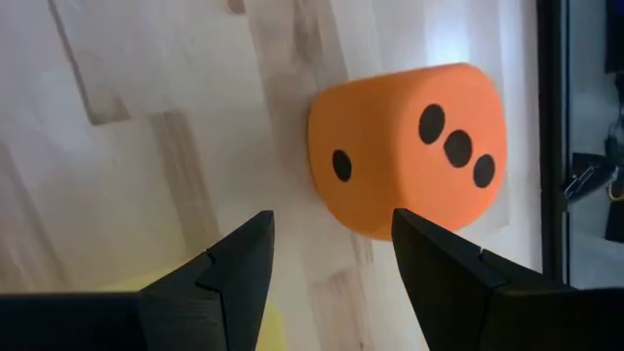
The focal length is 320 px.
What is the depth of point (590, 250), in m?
0.35
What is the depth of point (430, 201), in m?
0.14
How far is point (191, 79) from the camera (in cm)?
16.7
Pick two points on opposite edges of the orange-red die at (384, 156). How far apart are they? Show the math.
Actual size ≈ 10.6 cm
Endpoints: (312, 167), (505, 139)
Apparent size = √((505 − 312)² + (167 − 139)²) = 195 px
